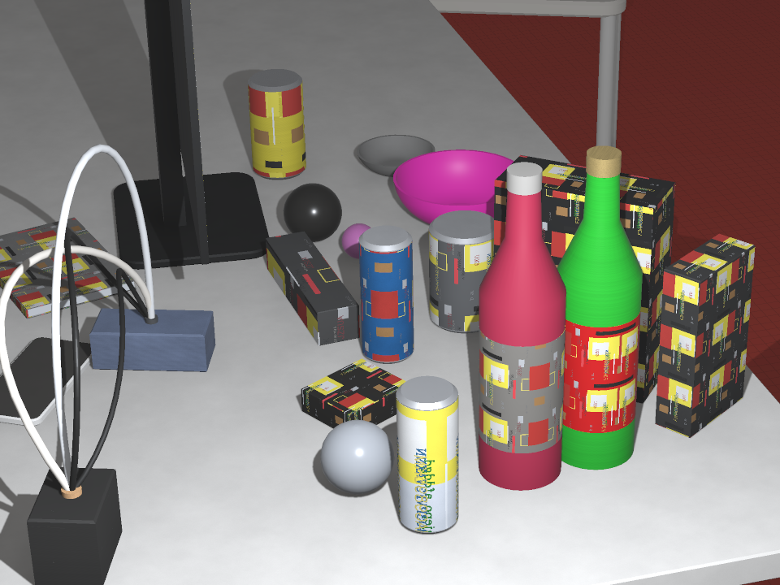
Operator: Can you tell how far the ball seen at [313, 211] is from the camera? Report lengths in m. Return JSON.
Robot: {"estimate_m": 2.10}
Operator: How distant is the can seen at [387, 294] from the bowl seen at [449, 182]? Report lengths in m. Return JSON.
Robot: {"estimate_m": 0.41}
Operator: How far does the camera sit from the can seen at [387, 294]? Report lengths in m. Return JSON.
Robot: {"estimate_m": 1.86}
